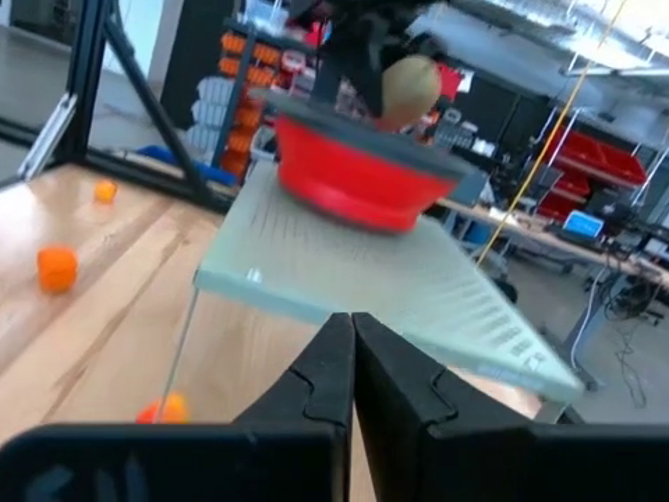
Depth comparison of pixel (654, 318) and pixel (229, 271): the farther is pixel (654, 318).
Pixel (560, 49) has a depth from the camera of 4.79 meters.
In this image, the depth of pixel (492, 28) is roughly 4.74 meters.
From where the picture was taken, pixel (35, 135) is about 0.70 meters away.
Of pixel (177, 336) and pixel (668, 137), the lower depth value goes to pixel (177, 336).
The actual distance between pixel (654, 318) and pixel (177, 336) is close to 5.65 meters.
